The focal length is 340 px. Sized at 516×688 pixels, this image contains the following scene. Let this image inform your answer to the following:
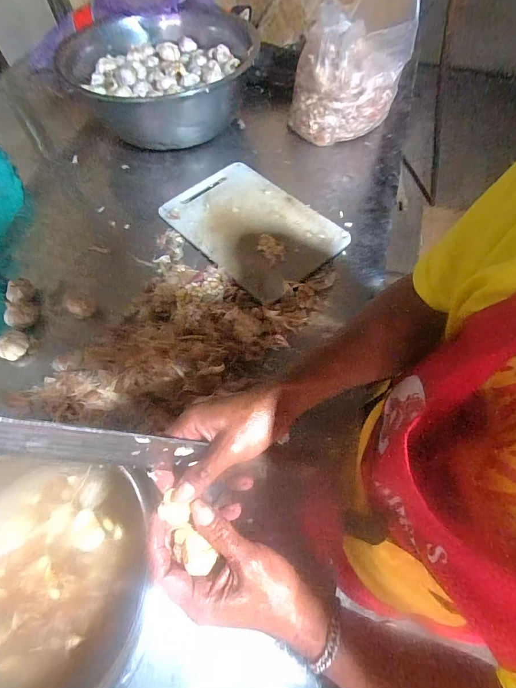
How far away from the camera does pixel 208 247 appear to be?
25.57 inches

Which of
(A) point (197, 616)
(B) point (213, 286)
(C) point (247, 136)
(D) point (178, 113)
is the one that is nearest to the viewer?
(A) point (197, 616)

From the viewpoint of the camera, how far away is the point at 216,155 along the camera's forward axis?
2.695 ft

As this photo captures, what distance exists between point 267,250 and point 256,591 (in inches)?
20.66

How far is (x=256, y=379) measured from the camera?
1.758ft

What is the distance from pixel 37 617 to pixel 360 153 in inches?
39.58

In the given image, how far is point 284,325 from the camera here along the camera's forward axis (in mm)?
575

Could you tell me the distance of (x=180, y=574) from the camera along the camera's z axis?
272 mm

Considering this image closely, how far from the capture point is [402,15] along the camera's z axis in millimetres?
756

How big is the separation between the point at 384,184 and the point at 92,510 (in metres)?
0.824

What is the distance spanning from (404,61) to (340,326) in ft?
1.989

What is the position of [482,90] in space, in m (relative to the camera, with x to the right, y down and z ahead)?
(1.227, -1.387, 1.808)

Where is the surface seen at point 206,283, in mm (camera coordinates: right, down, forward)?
(-94, -110, 608)

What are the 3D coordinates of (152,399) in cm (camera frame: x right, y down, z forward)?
(-15.1, 7.8, 48.2)

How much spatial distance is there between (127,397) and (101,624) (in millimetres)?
254

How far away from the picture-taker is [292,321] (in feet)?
1.907

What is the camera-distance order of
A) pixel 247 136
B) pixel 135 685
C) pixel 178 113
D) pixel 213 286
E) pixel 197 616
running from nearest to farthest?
pixel 197 616 < pixel 135 685 < pixel 213 286 < pixel 178 113 < pixel 247 136

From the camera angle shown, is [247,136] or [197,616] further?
[247,136]

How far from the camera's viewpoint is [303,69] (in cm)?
75.6

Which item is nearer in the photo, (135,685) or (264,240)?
(135,685)

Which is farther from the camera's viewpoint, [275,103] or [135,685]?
[275,103]

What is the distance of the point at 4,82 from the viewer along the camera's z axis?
3.331 ft

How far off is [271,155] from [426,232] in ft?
3.905
